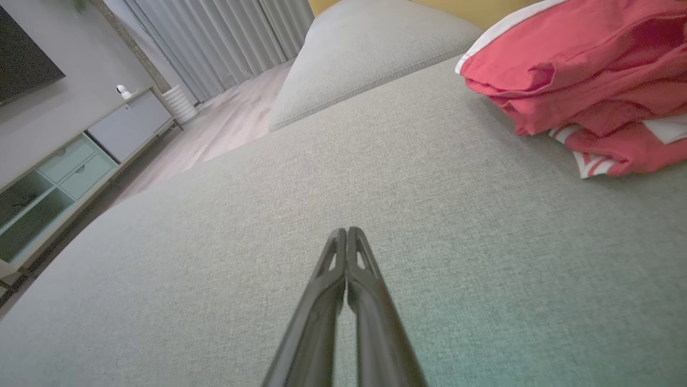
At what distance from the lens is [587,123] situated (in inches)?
6.35

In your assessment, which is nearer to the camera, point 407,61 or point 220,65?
point 407,61

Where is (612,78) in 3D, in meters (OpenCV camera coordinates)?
(0.150, -0.076, 0.139)

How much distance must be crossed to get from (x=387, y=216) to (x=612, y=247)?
0.131m

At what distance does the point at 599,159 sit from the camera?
0.525 feet

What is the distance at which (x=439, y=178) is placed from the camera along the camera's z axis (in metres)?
0.210

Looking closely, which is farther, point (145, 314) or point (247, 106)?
point (247, 106)

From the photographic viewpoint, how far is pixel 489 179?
0.192 meters

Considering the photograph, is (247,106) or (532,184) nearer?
(532,184)

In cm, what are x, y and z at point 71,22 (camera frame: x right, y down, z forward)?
(-251.3, -177.4, 224.9)

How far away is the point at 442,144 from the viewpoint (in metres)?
0.235

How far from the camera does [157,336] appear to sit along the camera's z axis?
220 millimetres

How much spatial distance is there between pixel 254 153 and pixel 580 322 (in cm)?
38.9

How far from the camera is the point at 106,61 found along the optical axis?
2.508 meters

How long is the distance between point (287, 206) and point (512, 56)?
0.742 ft

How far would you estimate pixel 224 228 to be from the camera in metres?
0.277

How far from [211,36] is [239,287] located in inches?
161.89
